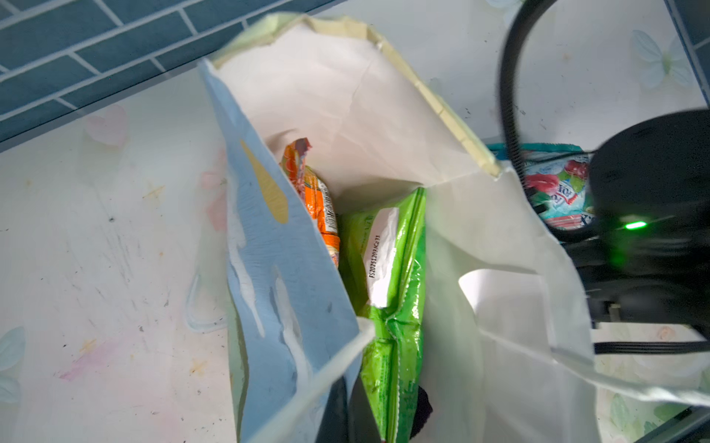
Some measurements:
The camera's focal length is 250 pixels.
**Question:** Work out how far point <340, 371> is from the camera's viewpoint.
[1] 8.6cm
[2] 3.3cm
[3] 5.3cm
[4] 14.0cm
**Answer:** [1] 8.6cm

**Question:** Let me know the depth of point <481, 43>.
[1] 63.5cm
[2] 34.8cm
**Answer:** [2] 34.8cm

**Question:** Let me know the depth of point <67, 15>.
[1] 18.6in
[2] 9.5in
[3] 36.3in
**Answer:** [2] 9.5in

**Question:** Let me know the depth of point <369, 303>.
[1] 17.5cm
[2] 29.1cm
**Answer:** [1] 17.5cm

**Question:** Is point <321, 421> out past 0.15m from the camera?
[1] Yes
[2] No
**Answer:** [2] No

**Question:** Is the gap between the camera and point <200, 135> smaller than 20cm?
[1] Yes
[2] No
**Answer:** [2] No

